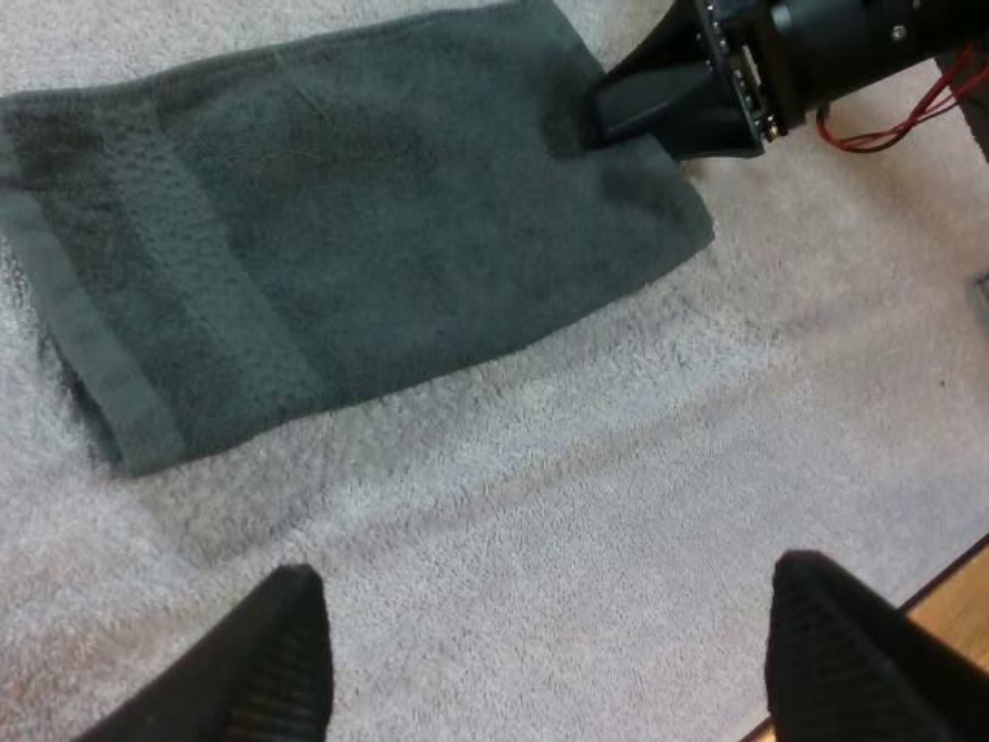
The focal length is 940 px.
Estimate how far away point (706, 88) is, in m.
0.397
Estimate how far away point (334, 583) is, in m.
0.333
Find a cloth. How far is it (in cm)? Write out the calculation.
Position in the image: (263, 238)
Endpoints: (294, 43), (410, 385)
Span in the image = sqrt((410 - 294)**2 + (385 - 43)**2) = 361 px
True span ~ 14.8 cm
Depth = focal length * true span / span in the image = 940 * 14.8 / 361 = 38.5 cm
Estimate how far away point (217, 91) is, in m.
0.364
